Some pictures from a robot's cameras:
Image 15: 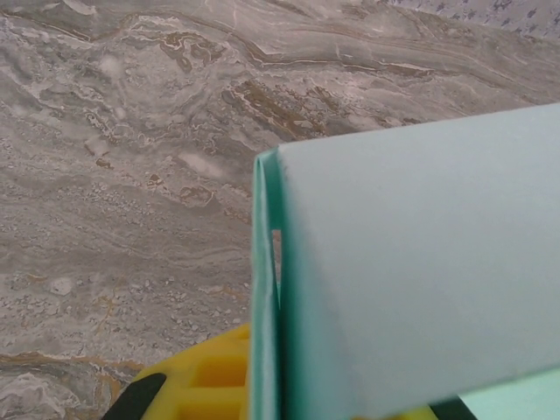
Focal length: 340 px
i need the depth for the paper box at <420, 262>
0.063 m

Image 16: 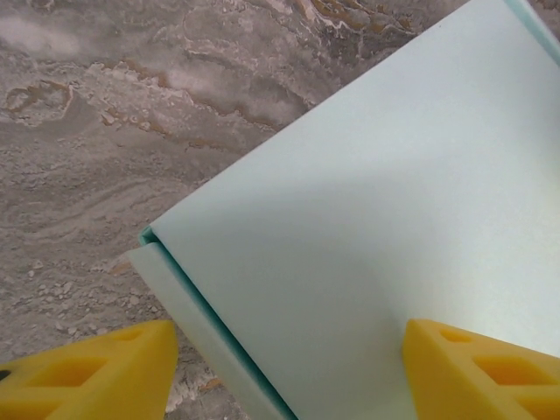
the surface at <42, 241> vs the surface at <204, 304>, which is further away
The surface at <42, 241>

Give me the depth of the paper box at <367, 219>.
0.098 m

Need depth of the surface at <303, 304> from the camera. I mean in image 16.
0.092 m

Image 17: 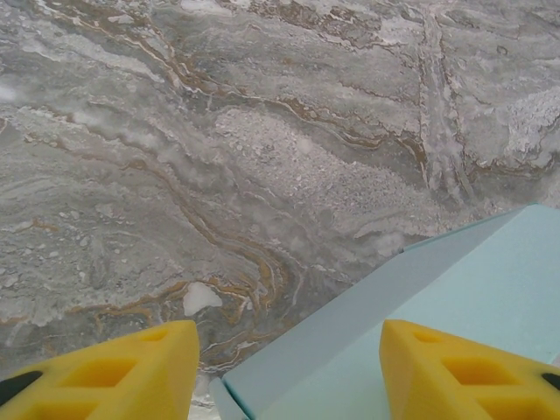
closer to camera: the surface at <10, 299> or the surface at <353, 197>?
The surface at <10, 299>

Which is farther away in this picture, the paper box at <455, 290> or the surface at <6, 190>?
The surface at <6, 190>

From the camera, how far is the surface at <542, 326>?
0.113 m

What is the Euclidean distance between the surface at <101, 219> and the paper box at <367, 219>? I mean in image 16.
0.094 m

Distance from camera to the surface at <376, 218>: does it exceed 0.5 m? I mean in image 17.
No

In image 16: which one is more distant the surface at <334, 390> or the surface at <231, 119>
The surface at <231, 119>

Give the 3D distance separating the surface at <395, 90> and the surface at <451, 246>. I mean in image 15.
0.322 m

